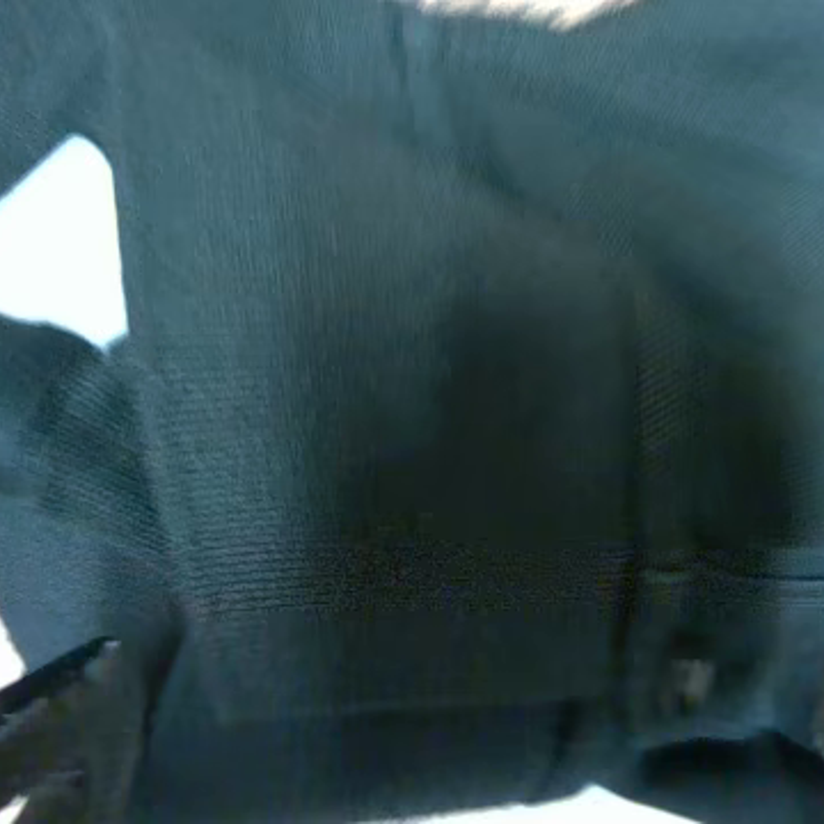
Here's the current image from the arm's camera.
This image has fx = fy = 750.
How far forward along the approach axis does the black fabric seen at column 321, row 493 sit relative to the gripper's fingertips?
2.0 cm
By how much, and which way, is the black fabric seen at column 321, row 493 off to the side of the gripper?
Left: 2.3 cm
